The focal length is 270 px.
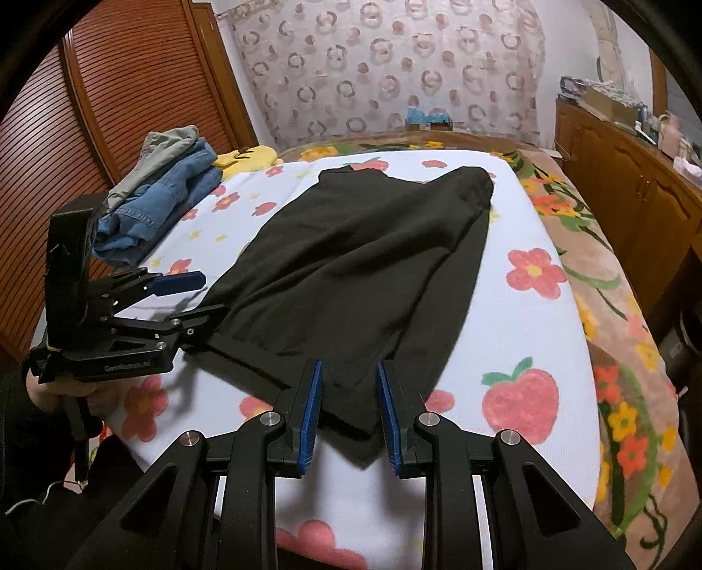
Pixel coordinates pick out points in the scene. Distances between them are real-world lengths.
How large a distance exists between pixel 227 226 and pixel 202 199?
164 millimetres

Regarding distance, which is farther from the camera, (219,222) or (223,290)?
(219,222)

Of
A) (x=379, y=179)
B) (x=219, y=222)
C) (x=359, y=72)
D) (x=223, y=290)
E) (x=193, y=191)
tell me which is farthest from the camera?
(x=359, y=72)

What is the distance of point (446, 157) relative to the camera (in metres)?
0.308

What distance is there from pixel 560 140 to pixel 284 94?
2052 millimetres

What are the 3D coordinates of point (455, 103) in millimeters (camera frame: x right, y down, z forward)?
(693, -1312, 1406)

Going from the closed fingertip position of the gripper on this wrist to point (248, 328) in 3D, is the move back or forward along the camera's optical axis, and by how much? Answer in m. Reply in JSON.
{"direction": "forward", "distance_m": 0.033}

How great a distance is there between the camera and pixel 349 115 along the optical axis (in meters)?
1.689

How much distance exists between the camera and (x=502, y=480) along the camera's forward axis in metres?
0.054

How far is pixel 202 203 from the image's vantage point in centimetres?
39.3

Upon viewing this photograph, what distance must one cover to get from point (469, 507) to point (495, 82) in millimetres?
2058

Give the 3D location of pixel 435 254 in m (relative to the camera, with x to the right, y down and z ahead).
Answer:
(0.059, -0.031, 0.187)

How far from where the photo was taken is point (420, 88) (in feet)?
4.619

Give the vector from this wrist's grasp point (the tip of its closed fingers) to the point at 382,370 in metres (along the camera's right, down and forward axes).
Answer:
(0.012, -0.006, -0.016)

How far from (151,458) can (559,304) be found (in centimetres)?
27.8

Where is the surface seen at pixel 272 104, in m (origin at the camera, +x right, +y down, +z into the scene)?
(-0.628, -1.542, 1.721)

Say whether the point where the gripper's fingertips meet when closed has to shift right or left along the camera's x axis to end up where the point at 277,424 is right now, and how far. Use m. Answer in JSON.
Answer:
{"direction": "left", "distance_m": 0.024}

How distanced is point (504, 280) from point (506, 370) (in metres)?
0.067

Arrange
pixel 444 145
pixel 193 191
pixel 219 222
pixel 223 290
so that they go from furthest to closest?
1. pixel 444 145
2. pixel 193 191
3. pixel 219 222
4. pixel 223 290

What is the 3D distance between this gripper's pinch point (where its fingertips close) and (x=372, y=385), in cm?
1.1

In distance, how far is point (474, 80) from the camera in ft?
4.046

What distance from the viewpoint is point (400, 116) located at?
1598 millimetres

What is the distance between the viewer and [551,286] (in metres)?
0.151

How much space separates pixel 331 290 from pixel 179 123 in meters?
1.157

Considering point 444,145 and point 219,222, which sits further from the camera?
point 444,145

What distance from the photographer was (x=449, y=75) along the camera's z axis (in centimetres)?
127.0

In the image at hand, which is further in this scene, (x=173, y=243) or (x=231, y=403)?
(x=173, y=243)
